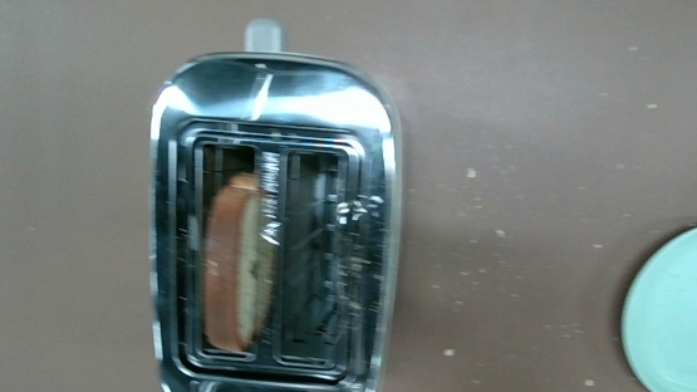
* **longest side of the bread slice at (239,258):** 11 cm
